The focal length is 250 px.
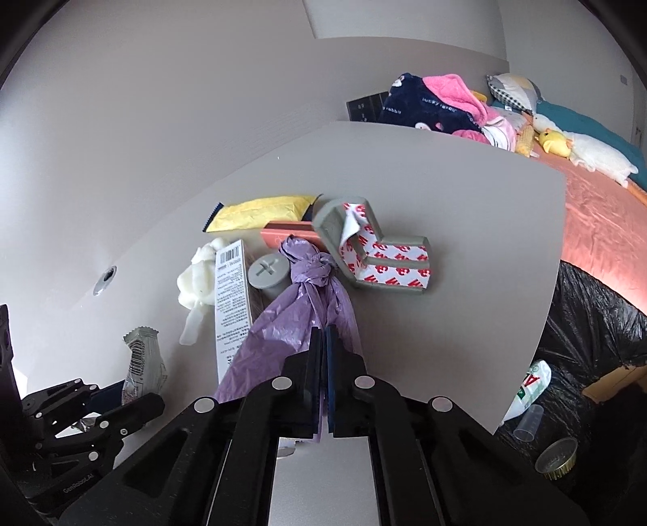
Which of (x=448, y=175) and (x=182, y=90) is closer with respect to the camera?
(x=448, y=175)

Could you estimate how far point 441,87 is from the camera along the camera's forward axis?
42.0 centimetres

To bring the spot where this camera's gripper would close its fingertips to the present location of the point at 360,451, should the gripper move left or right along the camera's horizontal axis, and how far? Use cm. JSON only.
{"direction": "right", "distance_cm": 1.8}

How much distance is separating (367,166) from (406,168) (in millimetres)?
52

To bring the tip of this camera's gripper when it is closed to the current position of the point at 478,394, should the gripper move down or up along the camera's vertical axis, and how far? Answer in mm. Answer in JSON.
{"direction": "down", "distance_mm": 31}

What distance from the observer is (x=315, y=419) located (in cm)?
6.7

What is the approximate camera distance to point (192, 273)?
0.19 meters

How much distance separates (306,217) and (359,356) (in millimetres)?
159

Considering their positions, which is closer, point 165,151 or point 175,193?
point 165,151

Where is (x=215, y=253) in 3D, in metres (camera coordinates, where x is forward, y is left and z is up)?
(0.213, 0.100, 0.017)

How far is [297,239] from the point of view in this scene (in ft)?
0.60

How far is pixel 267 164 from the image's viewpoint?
394 mm

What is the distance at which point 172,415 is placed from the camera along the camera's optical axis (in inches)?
5.21

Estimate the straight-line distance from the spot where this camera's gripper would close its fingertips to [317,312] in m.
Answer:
0.02

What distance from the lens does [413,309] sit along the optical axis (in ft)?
0.50

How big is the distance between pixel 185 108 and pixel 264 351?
40.9 cm

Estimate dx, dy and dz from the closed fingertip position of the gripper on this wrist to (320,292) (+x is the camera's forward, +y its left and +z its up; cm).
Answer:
(1.9, 0.3, 2.5)

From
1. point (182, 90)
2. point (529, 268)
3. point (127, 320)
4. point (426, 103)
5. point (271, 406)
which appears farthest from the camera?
point (426, 103)

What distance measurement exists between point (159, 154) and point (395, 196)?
0.37m

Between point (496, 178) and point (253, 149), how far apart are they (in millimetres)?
412

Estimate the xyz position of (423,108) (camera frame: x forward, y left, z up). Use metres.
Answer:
(0.445, -0.229, 0.379)

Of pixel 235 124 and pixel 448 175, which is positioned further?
pixel 235 124

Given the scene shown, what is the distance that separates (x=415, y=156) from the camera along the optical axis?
29.5 centimetres

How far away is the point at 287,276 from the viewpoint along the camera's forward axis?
16.6 centimetres

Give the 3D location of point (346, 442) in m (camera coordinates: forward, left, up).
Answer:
(0.108, -0.012, -0.089)

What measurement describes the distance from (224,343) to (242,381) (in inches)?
1.39

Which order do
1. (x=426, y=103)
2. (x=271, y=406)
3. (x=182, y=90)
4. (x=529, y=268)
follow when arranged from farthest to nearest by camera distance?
(x=426, y=103) > (x=182, y=90) > (x=529, y=268) > (x=271, y=406)
